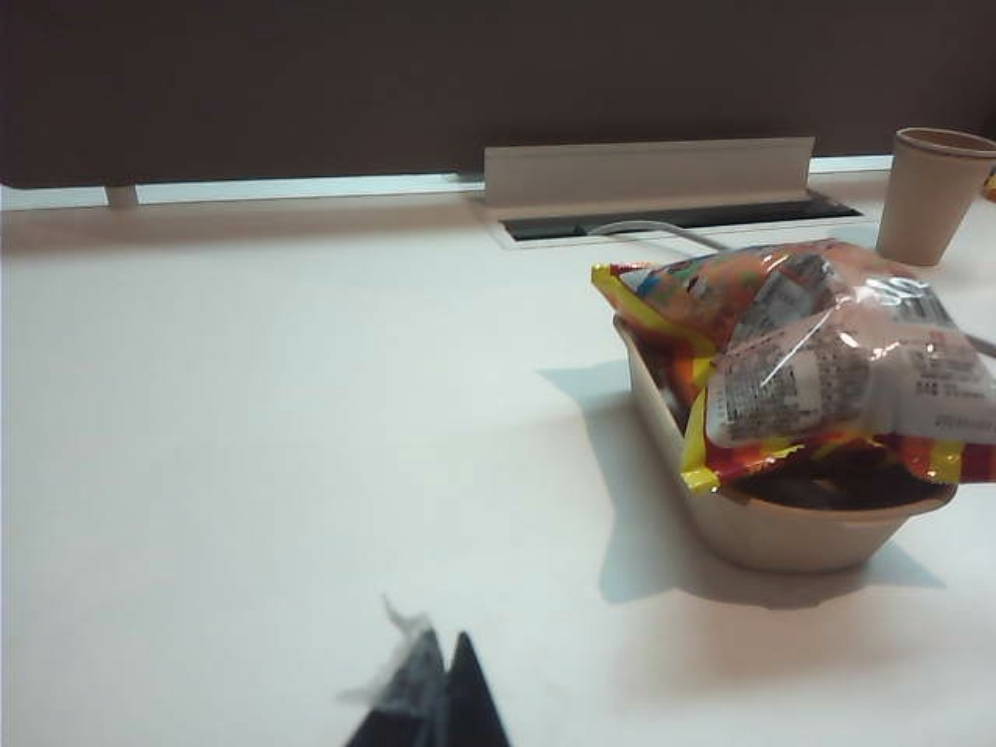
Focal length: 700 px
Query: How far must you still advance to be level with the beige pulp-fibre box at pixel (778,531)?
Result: 146 mm.
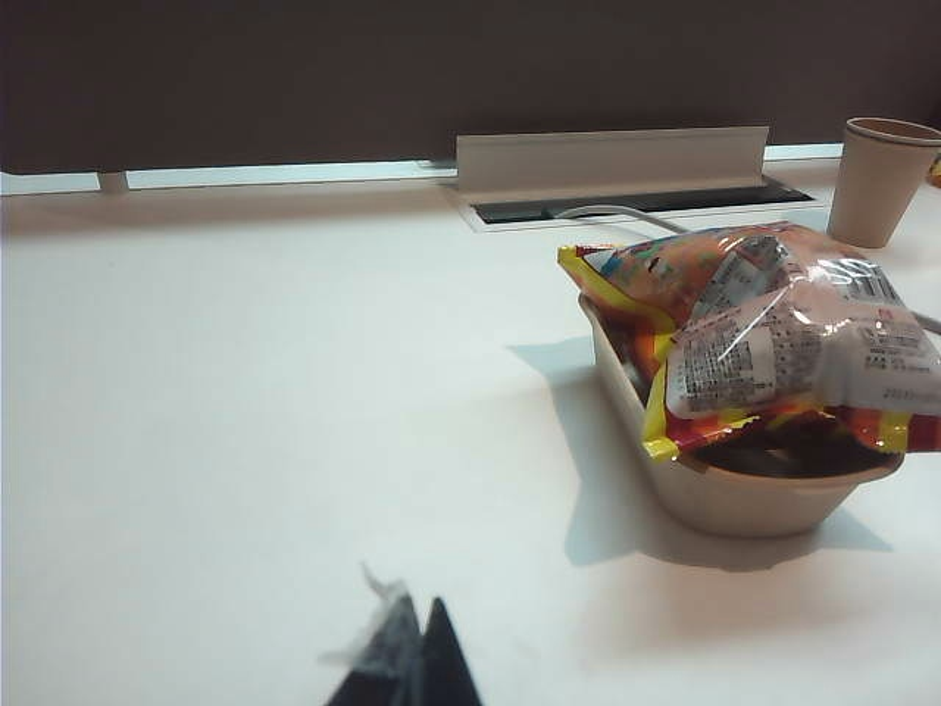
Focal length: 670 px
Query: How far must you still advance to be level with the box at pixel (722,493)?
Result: 147 mm.
